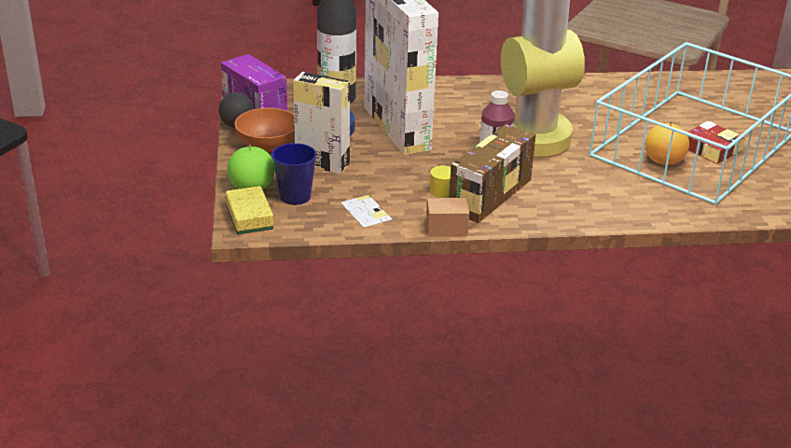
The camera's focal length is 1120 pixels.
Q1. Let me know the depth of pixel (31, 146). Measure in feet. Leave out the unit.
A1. 12.4

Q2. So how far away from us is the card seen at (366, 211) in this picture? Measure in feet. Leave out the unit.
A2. 6.2

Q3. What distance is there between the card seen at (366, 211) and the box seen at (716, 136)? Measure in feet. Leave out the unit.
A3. 2.3

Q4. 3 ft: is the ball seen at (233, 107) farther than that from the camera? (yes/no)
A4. Yes

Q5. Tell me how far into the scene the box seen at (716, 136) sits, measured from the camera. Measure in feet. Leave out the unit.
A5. 6.9

